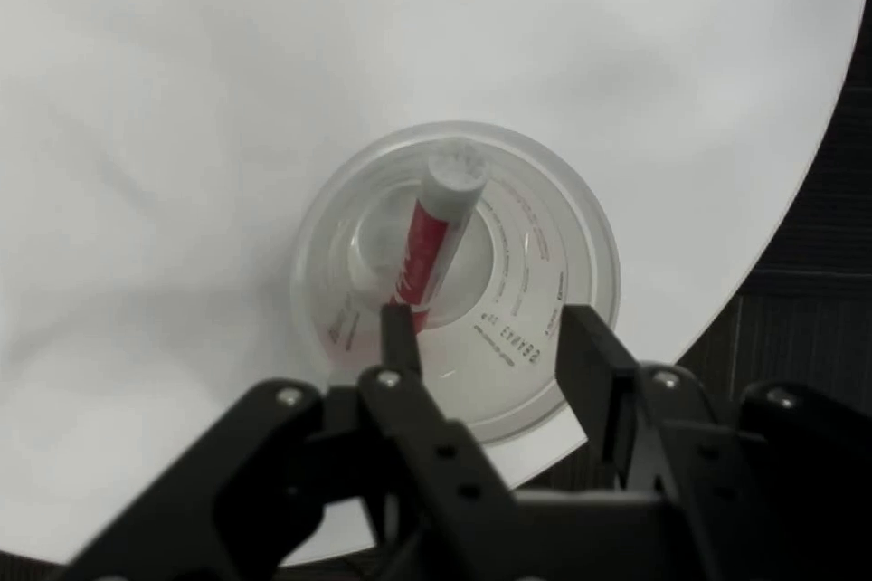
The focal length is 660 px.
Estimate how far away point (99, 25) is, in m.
0.282
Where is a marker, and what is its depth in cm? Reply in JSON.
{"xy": [453, 181], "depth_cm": 18.2}
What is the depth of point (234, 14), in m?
0.282
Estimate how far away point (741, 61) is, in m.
0.288
